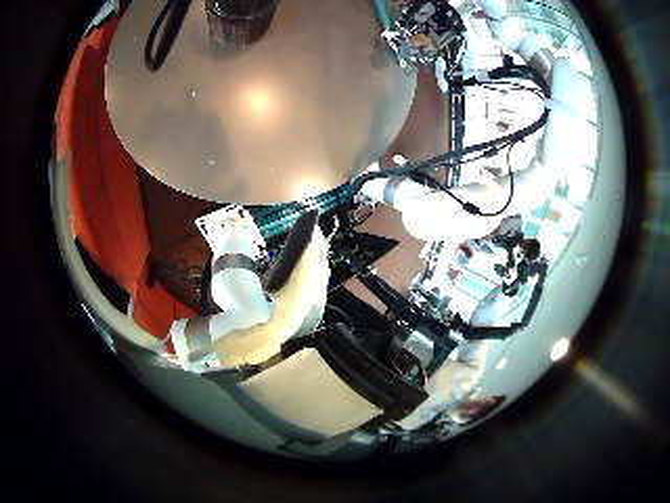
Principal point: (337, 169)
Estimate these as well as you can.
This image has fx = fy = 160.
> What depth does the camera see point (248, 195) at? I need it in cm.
28.7 cm
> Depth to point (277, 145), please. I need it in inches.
11.8 in
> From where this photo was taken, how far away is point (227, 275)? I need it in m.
0.188 m
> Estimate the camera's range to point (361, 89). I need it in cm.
38.4 cm
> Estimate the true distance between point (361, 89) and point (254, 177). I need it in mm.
332 mm
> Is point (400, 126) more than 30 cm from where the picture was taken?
yes
